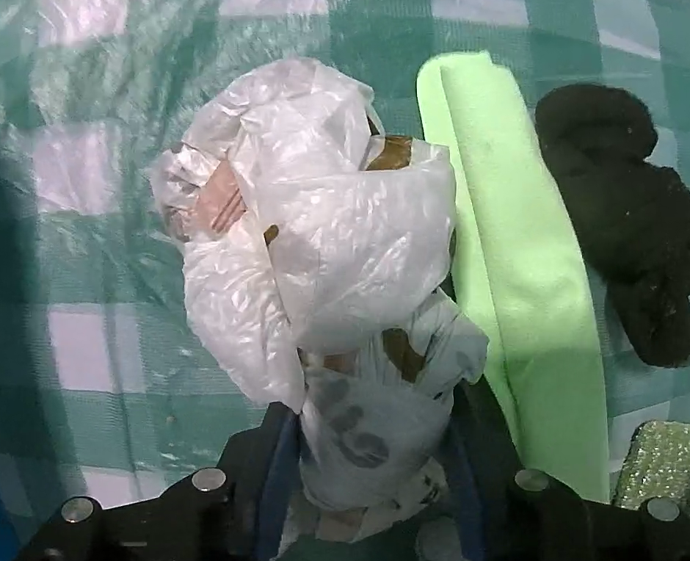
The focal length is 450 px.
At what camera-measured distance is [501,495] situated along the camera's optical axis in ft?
0.240

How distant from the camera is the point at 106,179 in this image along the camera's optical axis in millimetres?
126

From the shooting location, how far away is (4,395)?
129 mm

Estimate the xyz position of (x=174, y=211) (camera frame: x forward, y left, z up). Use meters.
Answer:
(0.111, 0.045, 0.018)

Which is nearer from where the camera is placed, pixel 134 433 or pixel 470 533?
pixel 470 533

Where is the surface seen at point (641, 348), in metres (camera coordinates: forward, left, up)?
(0.124, -0.097, -0.023)

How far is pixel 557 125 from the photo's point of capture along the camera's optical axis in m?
0.118

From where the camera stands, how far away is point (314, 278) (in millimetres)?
91

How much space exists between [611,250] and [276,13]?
13.0cm

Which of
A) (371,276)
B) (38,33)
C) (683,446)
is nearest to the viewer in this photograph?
(371,276)

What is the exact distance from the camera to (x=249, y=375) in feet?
0.336

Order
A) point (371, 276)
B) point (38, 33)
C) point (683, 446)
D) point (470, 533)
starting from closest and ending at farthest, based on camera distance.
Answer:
point (470, 533) < point (371, 276) < point (38, 33) < point (683, 446)

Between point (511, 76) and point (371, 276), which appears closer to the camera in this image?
point (371, 276)

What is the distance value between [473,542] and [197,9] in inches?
6.36

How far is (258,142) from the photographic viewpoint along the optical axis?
0.315 feet

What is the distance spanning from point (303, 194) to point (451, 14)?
3.64 inches

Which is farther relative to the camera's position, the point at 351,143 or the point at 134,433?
the point at 134,433

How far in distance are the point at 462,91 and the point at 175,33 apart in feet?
0.306

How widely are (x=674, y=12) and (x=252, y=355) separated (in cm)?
22.3

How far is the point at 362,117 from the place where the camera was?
9.8cm

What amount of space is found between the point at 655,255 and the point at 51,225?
0.190 metres

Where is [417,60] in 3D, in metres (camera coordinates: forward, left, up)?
(0.131, -0.023, 0.070)

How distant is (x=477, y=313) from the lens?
0.138 metres
